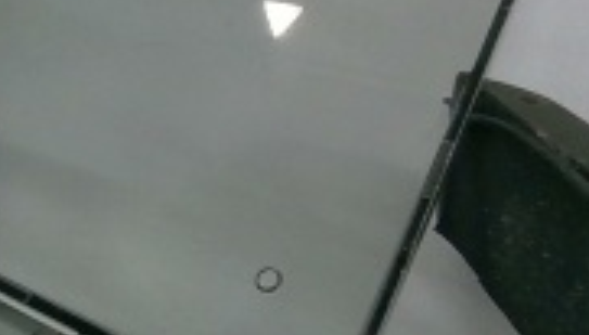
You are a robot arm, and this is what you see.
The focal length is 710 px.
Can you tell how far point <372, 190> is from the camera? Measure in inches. 4.9
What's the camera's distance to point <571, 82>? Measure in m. 0.128
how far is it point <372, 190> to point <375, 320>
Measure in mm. 23
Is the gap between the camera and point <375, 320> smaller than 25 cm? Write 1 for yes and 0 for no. 1
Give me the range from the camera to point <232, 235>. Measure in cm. 12.8
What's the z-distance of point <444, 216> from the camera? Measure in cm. 10.2
